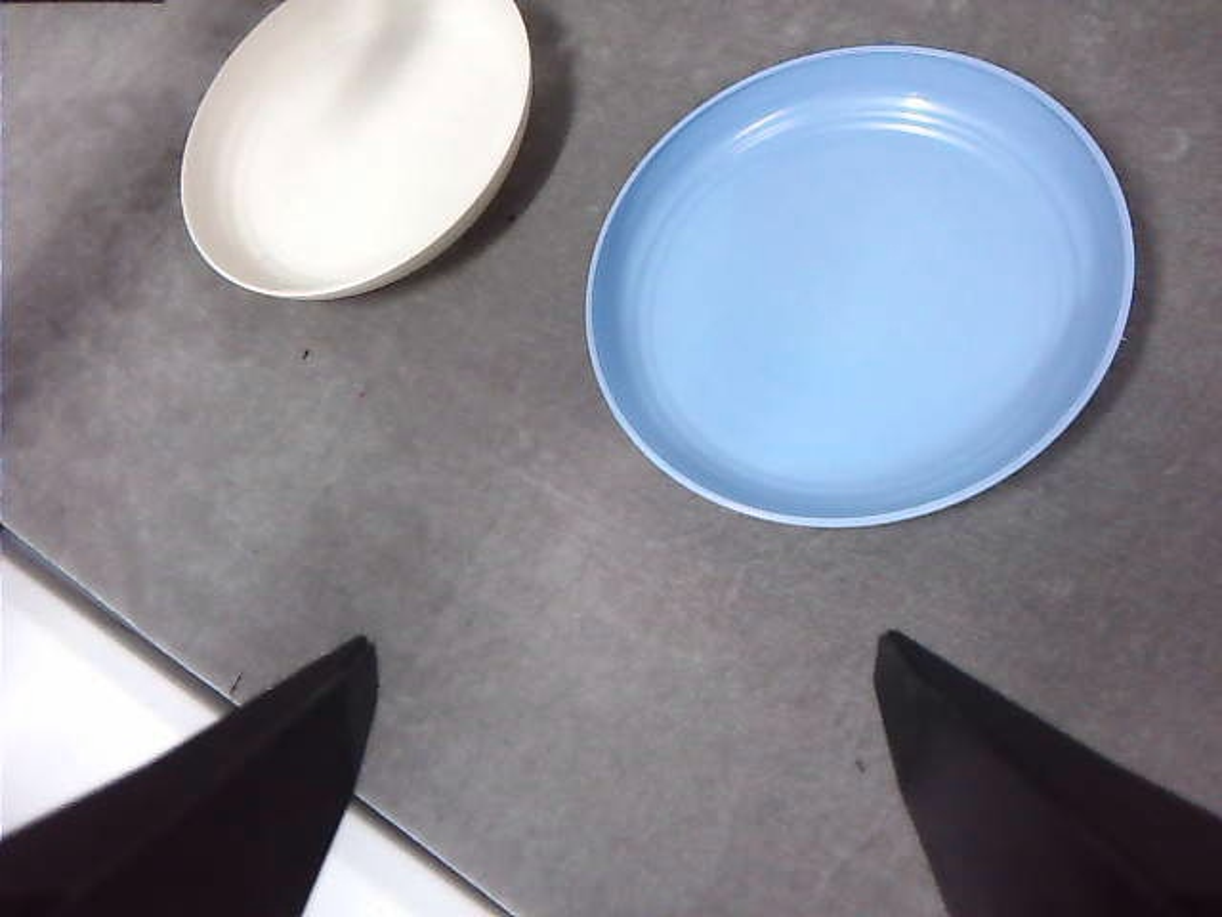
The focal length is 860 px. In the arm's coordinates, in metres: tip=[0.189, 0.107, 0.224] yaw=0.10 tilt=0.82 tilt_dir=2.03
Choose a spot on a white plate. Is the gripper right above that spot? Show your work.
White plate: at (354, 138)
Going straight down, the gripper lands at: (830, 750)
Offset right in the image ≈ -0.220 m
Offset up in the image ≈ 0.305 m
Image right, in the arm's axes = (cos(yaw), sin(yaw)) = (cos(0.10), sin(0.10)) = (0.995, 0.100)
Image up, in the arm's axes = (-sin(yaw), cos(yaw)) = (-0.100, 0.995)
Move = offset right * image right + offset up * image up = -0.220 * (0.995, 0.100) + 0.305 * (-0.100, 0.995) = (-0.249, 0.281) m
Target = tip + move = (0.189, 0.107) + (-0.249, 0.281) = (-0.060, 0.388) m
Distance to move = sqrt((-0.249)^2 + 0.281^2) = 0.375 m
Lined up (within 0.02 m)? 0.375 >= 0.02, so no
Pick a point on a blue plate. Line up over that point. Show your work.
Blue plate: at (860, 297)
Going straight down, the gripper lands at: (830, 750)
Offset right in the image ≈ 0.026 m
Offset up in the image ≈ 0.171 m
Image right, in the arm's axes = (cos(yaw), sin(yaw)) = (cos(0.10), sin(0.10)) = (0.995, 0.100)
Image up, in the arm's axes = (-sin(yaw), cos(yaw)) = (-0.100, 0.995)
Move = offset right * image right + offset up * image up = 0.026 * (0.995, 0.100) + 0.171 * (-0.100, 0.995) = (0.009, 0.173) m
Target = tip + move = (0.189, 0.107) + (0.009, 0.173) = (0.198, 0.280) m
Distance to move = sqrt(0.009^2 + 0.173^2) = 0.173 m
Already lined up (within 0.02 m)? 0.173 >= 0.02, so no
